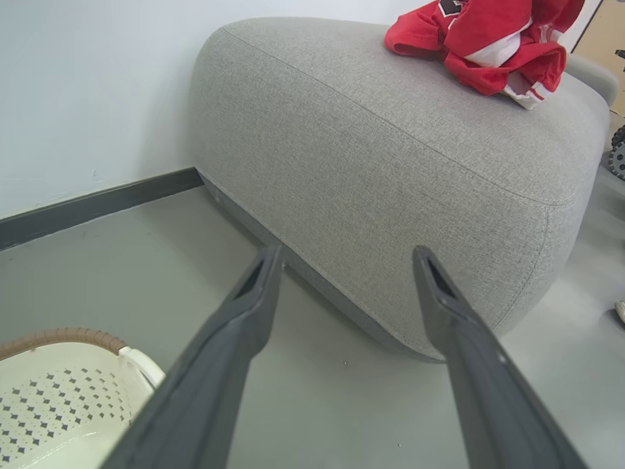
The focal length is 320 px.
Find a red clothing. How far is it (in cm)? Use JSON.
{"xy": [484, 35], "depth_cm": 35.6}
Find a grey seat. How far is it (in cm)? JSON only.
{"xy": [385, 150], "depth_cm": 33.3}
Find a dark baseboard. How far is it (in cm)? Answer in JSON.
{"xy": [50, 220], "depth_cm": 48.1}
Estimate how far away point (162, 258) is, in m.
0.516
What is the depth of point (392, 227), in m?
0.346
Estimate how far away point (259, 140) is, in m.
0.416
